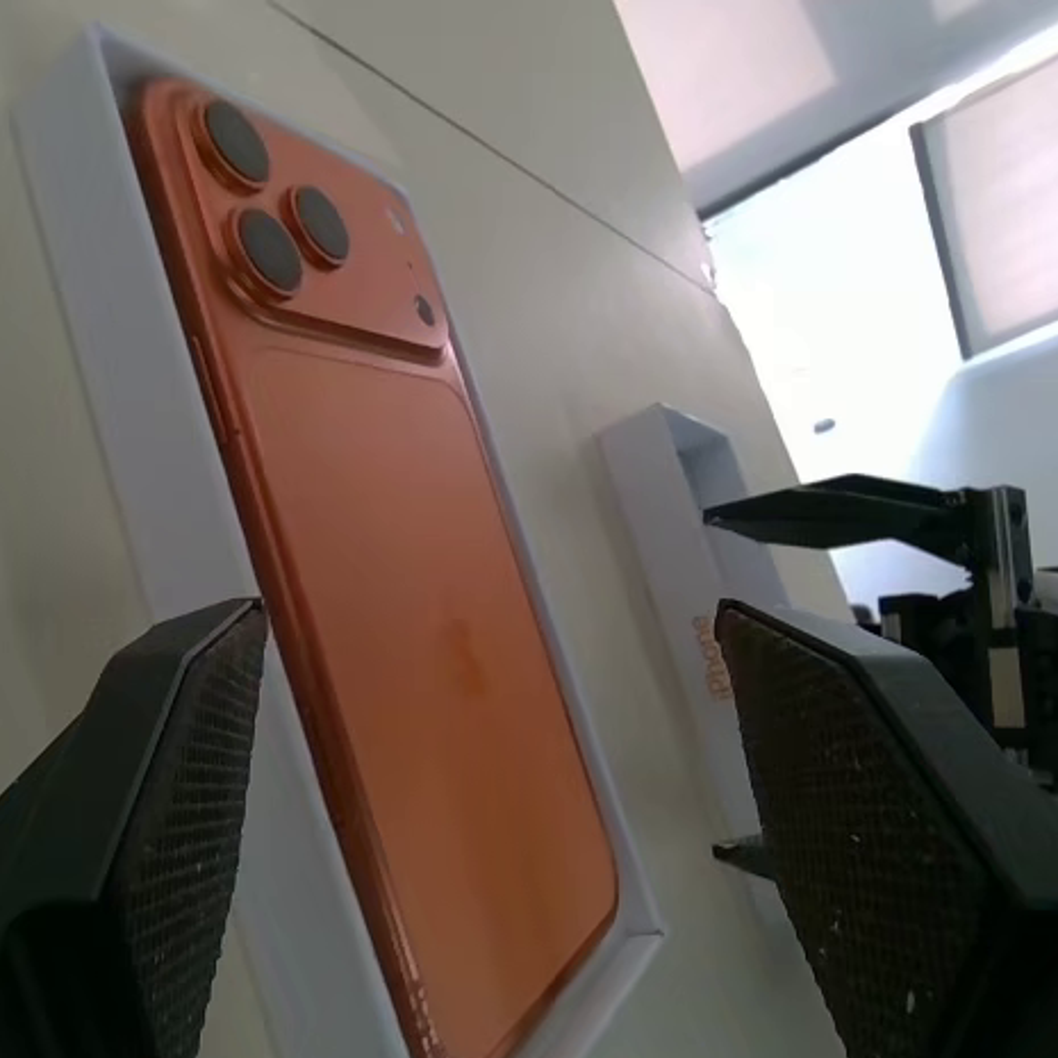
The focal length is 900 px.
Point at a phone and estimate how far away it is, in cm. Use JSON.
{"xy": [310, 306], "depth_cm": 16.6}
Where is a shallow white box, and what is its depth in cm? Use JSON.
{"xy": [321, 984], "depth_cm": 12.9}
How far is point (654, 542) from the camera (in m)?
0.361
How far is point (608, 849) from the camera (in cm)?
20.4
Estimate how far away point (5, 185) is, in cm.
16.0
